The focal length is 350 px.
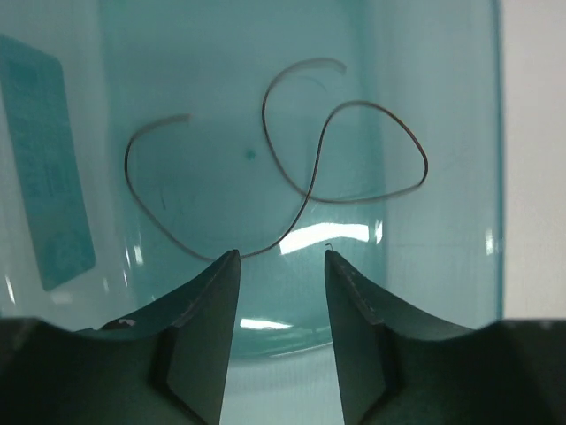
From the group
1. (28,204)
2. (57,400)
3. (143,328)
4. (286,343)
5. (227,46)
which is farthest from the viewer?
(286,343)

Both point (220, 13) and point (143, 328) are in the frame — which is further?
point (220, 13)

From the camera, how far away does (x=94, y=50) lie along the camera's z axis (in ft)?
0.73

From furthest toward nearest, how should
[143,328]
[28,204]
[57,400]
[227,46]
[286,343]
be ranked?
[286,343], [227,46], [28,204], [143,328], [57,400]

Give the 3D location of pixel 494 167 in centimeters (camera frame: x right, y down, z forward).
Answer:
(17.1, -4.1, 25.9)

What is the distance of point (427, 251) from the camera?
262mm

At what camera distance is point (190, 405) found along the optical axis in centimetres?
7.8

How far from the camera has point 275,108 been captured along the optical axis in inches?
9.64

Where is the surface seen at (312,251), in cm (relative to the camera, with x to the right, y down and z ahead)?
(2.8, 2.2, 25.3)

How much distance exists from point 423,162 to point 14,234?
28.3 cm

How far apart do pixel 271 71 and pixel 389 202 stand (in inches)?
4.99

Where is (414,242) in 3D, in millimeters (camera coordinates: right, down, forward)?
(107, 16, 260)

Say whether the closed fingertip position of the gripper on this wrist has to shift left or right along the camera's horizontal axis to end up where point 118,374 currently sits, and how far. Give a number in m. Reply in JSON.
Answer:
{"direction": "left", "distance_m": 0.021}

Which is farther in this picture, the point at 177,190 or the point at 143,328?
the point at 177,190

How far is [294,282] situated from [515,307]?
0.18 m

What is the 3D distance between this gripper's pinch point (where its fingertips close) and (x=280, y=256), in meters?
0.10

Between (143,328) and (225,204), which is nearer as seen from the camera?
(143,328)

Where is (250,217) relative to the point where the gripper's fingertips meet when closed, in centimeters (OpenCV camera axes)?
(-1.5, -2.0, 10.1)

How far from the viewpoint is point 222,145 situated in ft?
0.81

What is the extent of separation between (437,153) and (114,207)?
233mm

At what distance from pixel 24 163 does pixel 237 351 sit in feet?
0.62

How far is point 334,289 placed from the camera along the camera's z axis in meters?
0.13

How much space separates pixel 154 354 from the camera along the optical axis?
57 mm

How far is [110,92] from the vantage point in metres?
0.23

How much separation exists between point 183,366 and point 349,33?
0.795 feet

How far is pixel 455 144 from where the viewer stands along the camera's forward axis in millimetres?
256

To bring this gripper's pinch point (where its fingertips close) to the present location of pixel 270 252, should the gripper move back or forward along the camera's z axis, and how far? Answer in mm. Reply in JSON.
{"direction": "forward", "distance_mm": 103}
